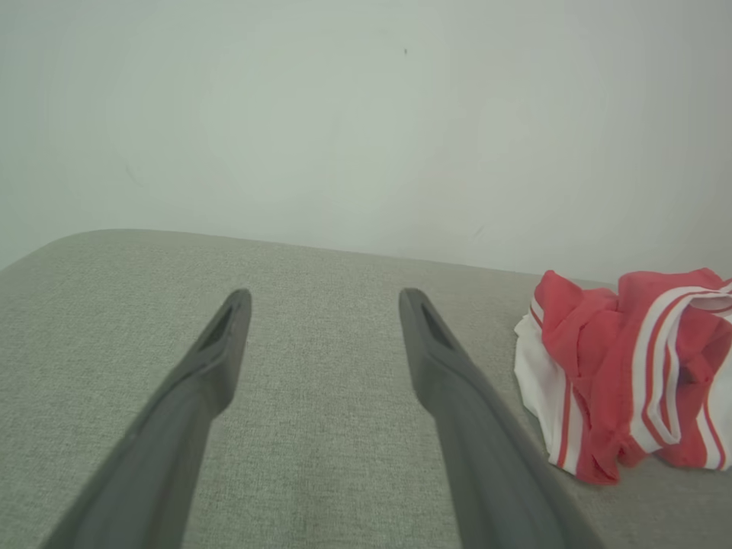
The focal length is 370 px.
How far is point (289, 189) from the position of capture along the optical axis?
1.924 ft

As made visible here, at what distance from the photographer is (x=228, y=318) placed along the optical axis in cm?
9.1

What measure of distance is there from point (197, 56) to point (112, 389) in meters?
0.484

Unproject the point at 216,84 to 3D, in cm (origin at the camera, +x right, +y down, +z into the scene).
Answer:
(-21.6, -27.7, 51.4)

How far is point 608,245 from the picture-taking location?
689mm

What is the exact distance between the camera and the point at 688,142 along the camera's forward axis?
2.057 feet

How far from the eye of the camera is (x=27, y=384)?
20.1 cm

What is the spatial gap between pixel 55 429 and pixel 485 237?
2.059ft

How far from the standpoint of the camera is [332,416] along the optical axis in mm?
225

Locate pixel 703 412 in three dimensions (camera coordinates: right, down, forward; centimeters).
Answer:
(23.3, 9.5, 26.7)

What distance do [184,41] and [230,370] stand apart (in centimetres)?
57.8

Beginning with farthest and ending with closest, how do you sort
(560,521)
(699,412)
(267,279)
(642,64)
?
(642,64), (267,279), (699,412), (560,521)

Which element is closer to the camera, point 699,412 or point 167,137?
point 699,412

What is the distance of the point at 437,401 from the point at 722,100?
801mm

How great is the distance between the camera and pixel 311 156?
0.570 metres

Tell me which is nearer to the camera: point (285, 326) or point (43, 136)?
point (285, 326)

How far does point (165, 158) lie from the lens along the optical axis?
544 millimetres

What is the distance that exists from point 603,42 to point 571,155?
0.155 metres

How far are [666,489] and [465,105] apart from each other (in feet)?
1.669

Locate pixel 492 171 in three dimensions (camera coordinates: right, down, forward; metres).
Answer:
(0.198, -0.163, 0.612)

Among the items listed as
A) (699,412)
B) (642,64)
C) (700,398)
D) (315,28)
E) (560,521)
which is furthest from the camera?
(642,64)

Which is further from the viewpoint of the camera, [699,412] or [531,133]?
[531,133]

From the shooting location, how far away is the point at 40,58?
46.7 centimetres
